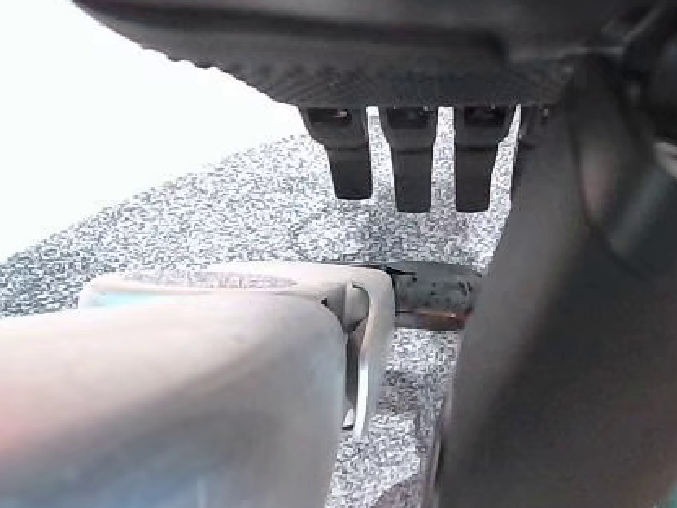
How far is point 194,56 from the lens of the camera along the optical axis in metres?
0.08

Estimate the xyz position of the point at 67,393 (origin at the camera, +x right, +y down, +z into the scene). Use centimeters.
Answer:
(-3.3, 1.7, 6.9)

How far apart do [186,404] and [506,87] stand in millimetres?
66

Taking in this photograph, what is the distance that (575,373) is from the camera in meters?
0.06

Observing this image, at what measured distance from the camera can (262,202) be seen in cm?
50.5

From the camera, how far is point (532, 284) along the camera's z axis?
0.203 ft

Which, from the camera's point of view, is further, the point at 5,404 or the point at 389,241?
the point at 389,241

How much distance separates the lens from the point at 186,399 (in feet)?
0.25

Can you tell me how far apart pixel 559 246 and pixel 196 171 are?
49.4cm

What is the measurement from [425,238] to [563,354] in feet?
1.41

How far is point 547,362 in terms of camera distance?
64 mm

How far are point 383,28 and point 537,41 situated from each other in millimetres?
20

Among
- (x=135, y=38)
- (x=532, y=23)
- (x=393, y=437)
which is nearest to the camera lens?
(x=532, y=23)

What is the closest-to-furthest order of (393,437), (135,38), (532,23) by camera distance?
1. (532,23)
2. (135,38)
3. (393,437)

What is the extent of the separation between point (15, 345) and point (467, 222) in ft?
1.45

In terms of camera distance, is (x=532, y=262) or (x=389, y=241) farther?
(x=389, y=241)

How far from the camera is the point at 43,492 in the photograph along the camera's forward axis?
58mm

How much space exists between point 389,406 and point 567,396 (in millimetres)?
434

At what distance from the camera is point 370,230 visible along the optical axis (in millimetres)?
493

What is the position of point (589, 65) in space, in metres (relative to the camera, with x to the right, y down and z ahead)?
(0.030, -0.023, 0.054)

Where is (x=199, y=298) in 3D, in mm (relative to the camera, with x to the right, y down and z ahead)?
(-28, 9, 110)

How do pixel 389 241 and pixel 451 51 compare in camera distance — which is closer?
pixel 451 51

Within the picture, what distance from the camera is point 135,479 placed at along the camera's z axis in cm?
6.6
